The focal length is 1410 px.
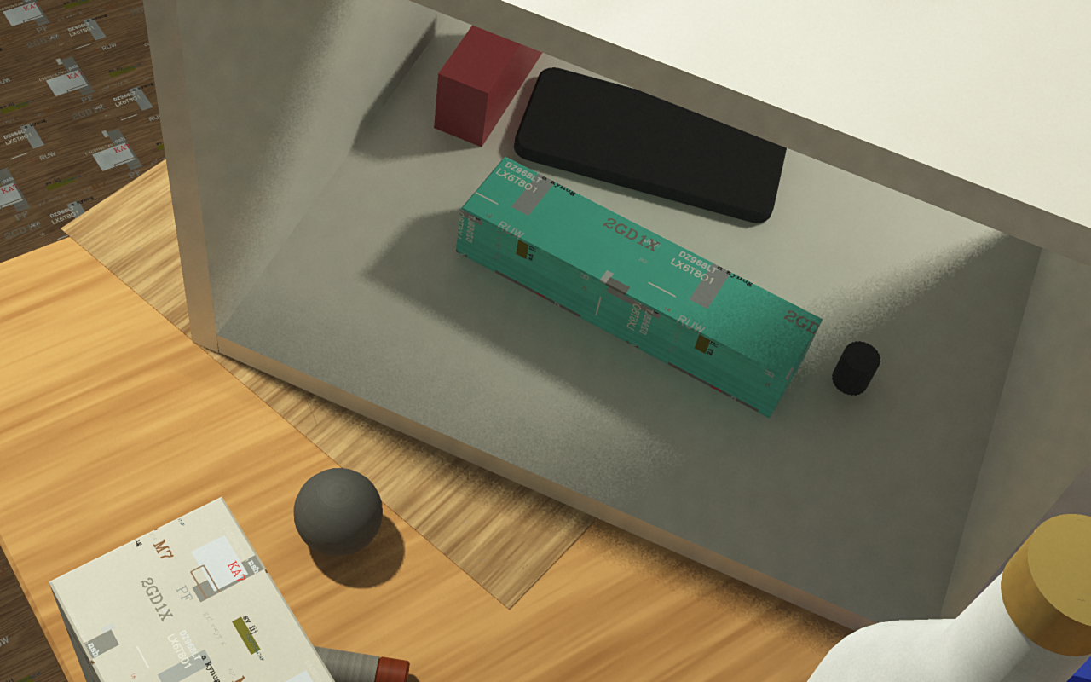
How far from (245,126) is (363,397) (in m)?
0.142

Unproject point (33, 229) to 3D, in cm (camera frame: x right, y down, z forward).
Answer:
(-67.3, -14.6, 185.9)

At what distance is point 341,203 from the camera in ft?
2.451

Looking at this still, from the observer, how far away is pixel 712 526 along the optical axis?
662mm

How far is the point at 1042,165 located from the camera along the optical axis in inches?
17.34

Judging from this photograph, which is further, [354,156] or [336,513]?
[354,156]

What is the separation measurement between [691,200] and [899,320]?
12.8cm

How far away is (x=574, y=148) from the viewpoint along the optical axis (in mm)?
779

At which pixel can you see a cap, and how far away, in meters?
(856, 367), 0.698 meters

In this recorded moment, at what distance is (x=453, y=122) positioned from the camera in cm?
77.6

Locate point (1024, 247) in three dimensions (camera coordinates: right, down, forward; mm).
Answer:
(267, -52, 788)

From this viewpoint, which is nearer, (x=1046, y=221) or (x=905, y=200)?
(x=1046, y=221)

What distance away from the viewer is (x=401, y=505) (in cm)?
66.5

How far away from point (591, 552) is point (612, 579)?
16mm

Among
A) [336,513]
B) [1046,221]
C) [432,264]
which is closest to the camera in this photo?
[1046,221]

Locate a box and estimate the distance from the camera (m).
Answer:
(637, 286), 0.693 m

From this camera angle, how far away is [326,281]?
716 millimetres

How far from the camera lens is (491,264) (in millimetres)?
729

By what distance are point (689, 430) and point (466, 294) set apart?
133 mm
